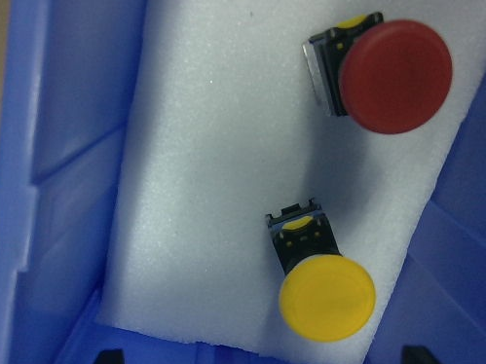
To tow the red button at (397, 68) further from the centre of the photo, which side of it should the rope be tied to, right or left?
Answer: right
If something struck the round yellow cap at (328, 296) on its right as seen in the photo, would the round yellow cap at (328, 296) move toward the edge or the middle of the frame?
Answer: the middle
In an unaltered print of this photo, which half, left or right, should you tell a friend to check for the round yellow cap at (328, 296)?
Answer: right
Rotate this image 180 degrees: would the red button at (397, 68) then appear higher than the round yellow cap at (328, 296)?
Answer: no
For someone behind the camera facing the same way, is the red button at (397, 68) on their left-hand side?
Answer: no
